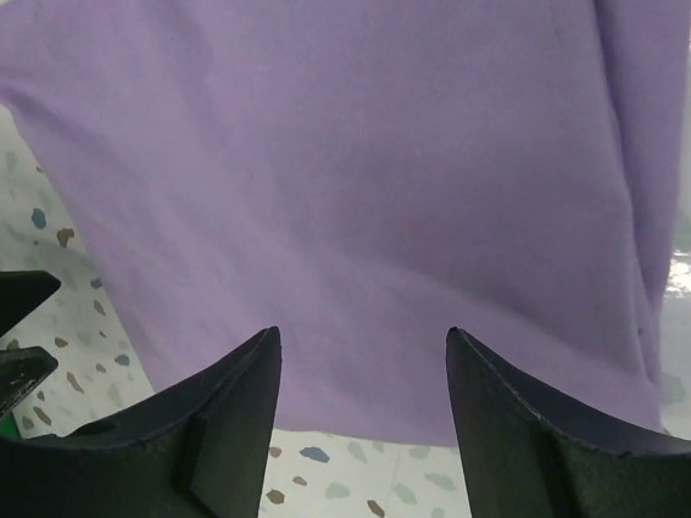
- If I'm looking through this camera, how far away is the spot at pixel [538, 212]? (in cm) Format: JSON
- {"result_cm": 15.7}
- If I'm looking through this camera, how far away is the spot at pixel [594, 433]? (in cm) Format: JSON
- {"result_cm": 6.6}
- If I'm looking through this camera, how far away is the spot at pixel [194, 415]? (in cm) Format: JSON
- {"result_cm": 8.0}
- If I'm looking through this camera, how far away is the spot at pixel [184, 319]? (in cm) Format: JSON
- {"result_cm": 24.9}
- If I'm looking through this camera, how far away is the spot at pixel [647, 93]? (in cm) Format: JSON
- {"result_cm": 13.5}
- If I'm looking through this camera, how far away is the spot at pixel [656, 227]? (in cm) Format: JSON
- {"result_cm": 15.2}
